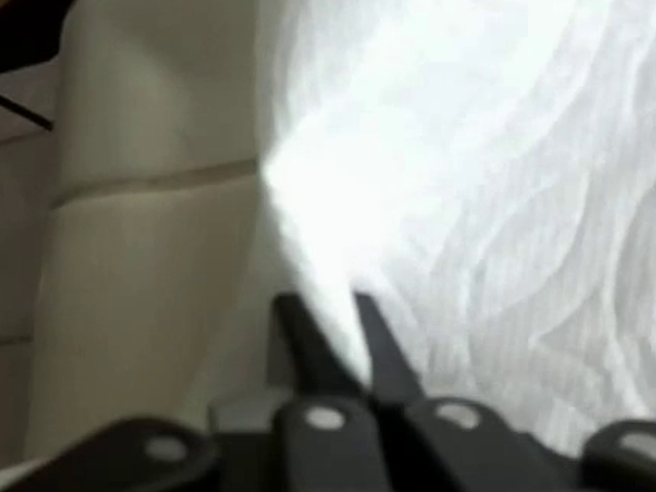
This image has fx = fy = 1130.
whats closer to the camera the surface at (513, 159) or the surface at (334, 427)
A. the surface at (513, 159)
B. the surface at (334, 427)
B
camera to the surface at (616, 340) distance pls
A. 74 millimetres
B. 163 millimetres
B
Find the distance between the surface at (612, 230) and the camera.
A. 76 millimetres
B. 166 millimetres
B
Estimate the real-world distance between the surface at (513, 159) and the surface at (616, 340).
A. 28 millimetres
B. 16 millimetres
A
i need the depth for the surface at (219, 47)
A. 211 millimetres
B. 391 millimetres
A
